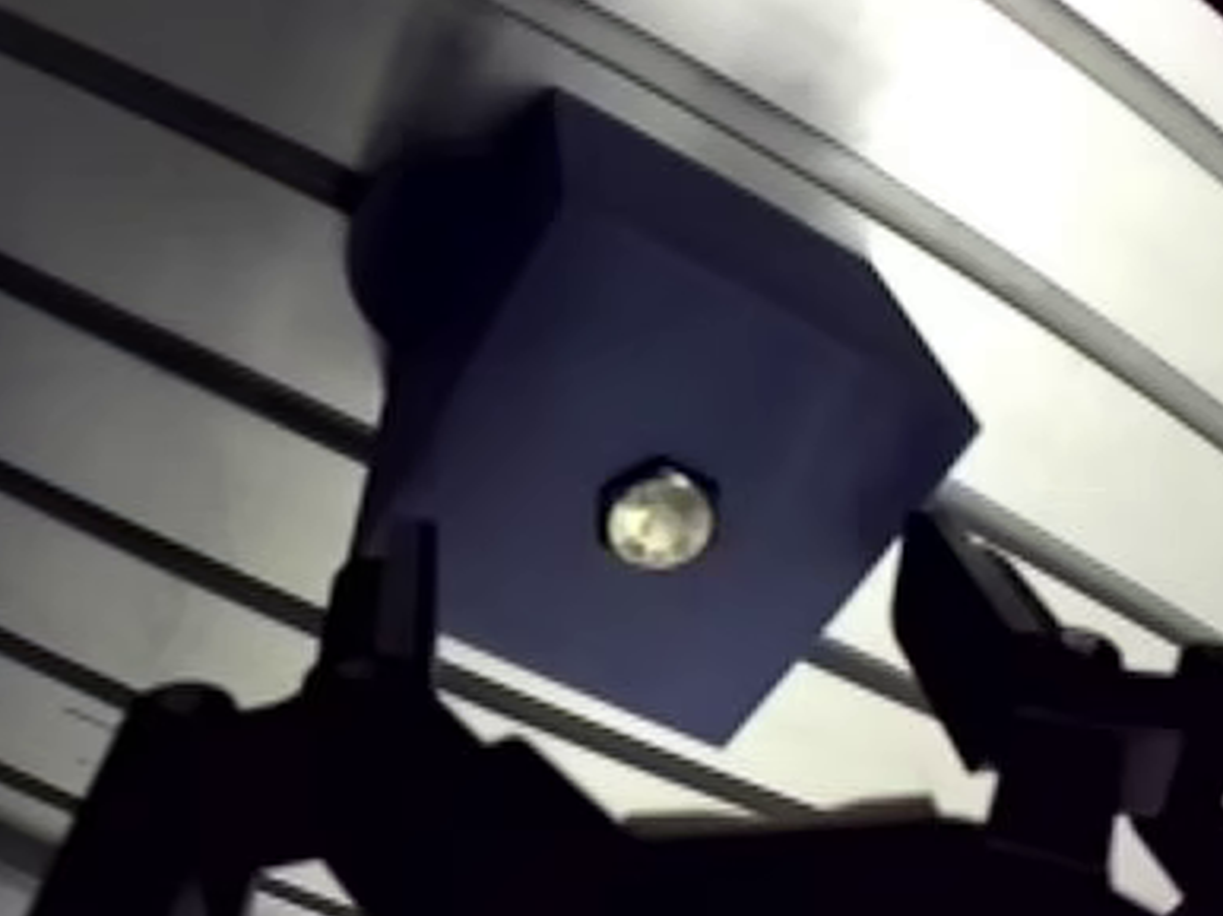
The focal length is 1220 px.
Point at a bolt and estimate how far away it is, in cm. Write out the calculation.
Pixel: (654, 515)
Edges: (600, 516), (717, 516)
Span in the image = 717 - 600 = 117 px
Physical span ≈ 1.8 cm
Depth = focal length × physical span / span in the image = 1220 × 1.8 / 117 = 18.8 cm
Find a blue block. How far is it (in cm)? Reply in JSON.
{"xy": [549, 356], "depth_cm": 17.2}
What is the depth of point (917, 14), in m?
0.21
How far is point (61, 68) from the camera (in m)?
0.23
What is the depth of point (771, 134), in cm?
23.0
